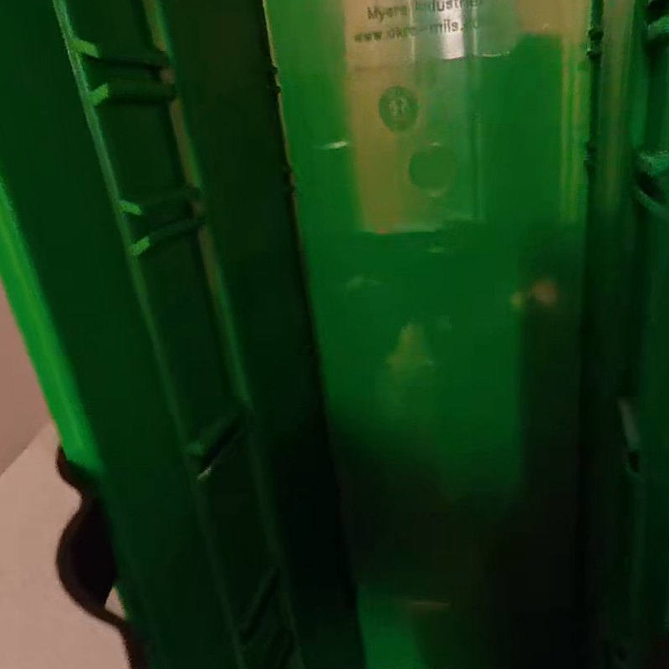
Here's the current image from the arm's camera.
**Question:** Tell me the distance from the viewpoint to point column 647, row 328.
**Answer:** Close to 116 mm.

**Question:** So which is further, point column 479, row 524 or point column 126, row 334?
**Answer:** Looks like point column 479, row 524.

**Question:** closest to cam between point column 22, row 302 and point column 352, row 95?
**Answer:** That would be point column 22, row 302.

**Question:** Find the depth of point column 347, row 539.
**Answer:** 213 mm, roughly.

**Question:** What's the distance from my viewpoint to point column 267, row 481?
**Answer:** It's roughly 166 mm from the lens.

